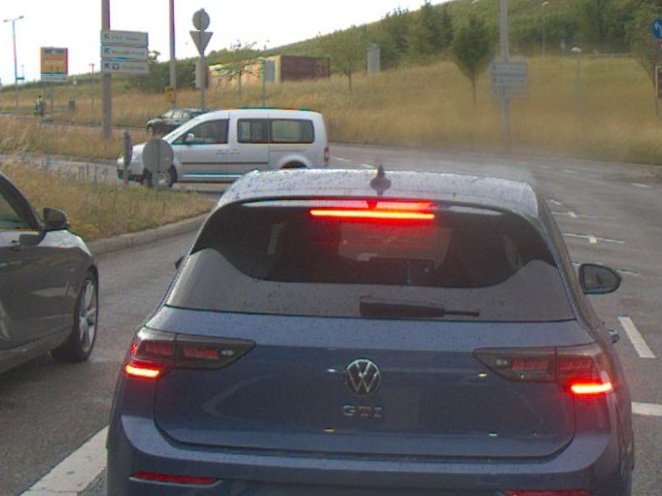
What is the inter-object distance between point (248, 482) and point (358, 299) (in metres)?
0.62

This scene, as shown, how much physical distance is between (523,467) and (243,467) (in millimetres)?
828

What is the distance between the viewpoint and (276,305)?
4.77m

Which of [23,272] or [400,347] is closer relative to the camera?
[400,347]

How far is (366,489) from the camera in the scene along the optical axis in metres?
4.67

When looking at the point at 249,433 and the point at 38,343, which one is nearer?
the point at 249,433

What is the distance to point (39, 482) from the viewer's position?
7322 mm

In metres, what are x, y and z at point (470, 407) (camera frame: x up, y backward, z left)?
(-0.45, -4.70, -0.42)

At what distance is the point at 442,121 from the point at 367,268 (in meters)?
70.7

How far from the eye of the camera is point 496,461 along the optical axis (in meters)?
4.66

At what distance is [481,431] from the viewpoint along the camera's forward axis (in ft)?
15.5

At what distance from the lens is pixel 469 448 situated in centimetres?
471

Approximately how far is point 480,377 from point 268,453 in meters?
0.67

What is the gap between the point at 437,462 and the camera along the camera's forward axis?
15.3 feet

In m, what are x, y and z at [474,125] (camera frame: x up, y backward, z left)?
(5.54, -73.92, -6.82)

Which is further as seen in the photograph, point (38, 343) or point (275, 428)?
point (38, 343)

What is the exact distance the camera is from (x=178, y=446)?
15.5 ft

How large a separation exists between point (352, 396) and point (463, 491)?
42cm

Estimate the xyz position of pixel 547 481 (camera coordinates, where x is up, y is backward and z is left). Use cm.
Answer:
(-66, -465, -64)

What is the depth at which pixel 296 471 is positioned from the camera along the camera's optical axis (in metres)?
4.67

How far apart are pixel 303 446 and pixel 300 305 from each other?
0.40m
